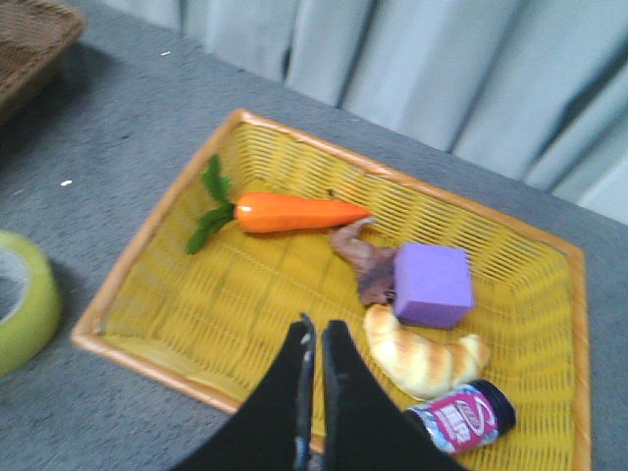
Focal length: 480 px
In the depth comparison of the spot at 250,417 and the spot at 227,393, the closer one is the spot at 250,417.
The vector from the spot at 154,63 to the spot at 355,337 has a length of 0.44 m.
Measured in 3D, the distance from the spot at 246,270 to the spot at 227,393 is 0.15 m.
